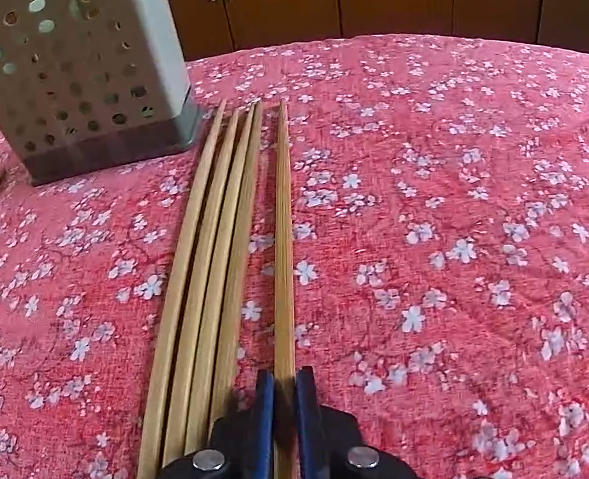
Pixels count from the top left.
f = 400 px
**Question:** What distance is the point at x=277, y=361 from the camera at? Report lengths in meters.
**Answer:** Approx. 0.131 m

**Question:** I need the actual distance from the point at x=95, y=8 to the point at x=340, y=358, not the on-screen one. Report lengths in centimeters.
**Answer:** Approx. 20.0 cm

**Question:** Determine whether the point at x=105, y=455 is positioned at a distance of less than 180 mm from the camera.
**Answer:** Yep

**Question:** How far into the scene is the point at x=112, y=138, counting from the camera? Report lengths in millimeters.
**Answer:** Approx. 225 mm

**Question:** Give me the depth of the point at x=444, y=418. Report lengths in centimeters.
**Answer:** Approx. 11.2 cm

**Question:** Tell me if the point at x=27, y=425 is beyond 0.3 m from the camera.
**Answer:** Nope

